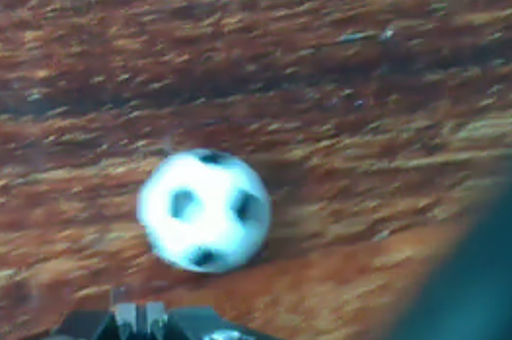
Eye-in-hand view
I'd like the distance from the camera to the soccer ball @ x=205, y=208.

24.8 centimetres

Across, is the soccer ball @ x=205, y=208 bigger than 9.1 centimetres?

nope

